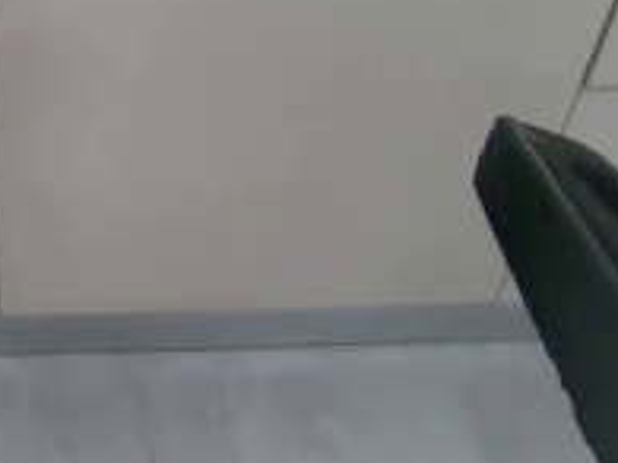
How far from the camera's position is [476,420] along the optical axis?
0.974 m

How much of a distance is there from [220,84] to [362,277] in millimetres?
251

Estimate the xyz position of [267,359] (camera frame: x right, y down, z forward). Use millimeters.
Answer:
(-43, 119, 979)

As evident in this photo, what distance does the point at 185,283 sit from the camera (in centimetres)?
84.6

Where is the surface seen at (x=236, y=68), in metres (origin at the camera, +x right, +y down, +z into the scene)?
(-0.051, -0.111, 0.697)

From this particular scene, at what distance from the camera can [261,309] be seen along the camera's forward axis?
0.891 m

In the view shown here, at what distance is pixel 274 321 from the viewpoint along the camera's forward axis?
0.969 metres

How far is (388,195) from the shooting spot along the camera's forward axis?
82.1cm

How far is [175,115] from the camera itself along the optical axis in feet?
2.342

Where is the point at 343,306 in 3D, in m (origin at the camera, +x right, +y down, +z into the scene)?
(0.024, 0.063, 0.911)

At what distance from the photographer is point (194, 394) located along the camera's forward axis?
37.02 inches

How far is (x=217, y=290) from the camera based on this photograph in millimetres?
861

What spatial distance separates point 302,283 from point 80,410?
230mm

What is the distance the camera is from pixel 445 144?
794 millimetres
